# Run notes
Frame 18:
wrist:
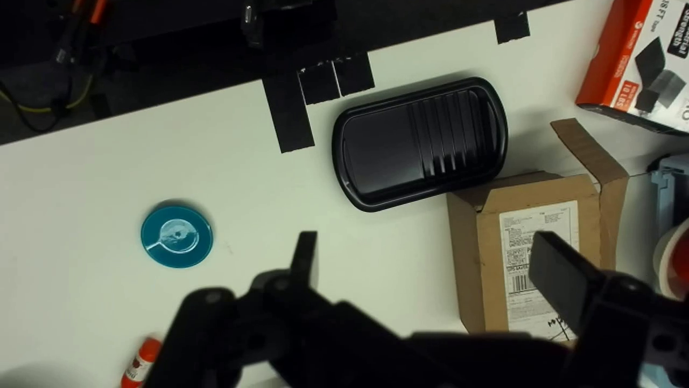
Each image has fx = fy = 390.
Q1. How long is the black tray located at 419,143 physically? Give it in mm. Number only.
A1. 259

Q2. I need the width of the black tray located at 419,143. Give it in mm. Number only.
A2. 154

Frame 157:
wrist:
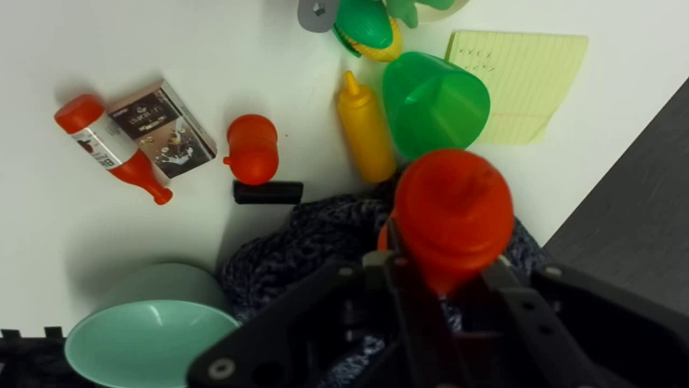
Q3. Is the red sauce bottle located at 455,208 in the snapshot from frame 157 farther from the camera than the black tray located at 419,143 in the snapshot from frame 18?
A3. no

